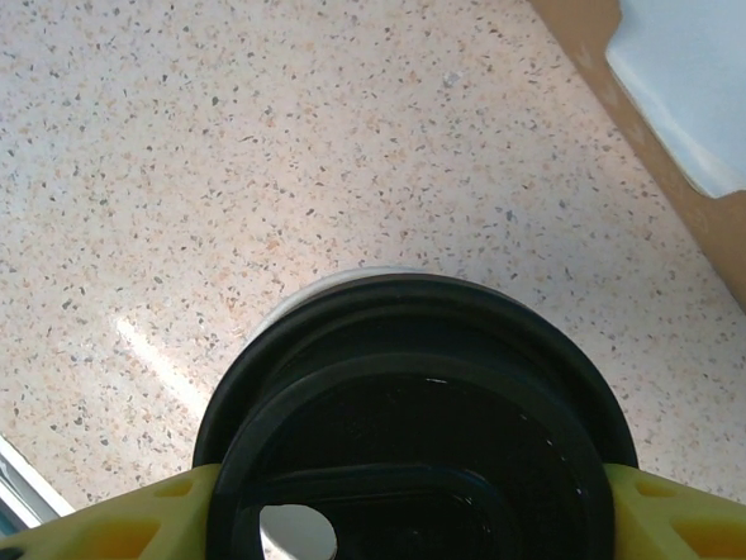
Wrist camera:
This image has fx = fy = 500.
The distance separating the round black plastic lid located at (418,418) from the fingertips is 2.2 centimeters.
